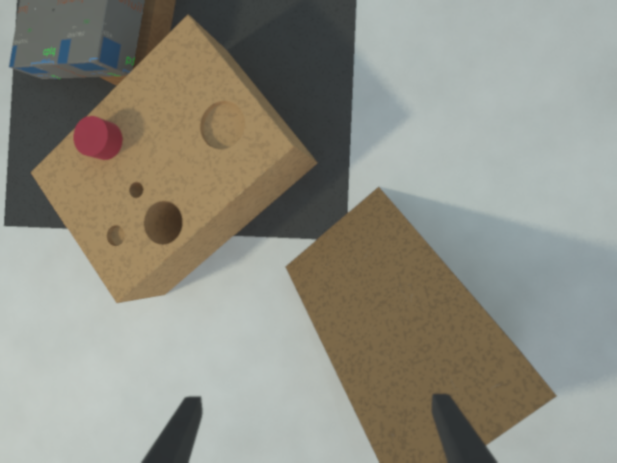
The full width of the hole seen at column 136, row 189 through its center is 10 mm.
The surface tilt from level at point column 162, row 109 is 0°.
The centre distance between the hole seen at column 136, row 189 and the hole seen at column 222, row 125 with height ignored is 68 mm.
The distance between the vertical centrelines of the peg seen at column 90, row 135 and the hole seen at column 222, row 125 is 80 mm.
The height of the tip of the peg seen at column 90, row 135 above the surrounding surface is 14 mm.
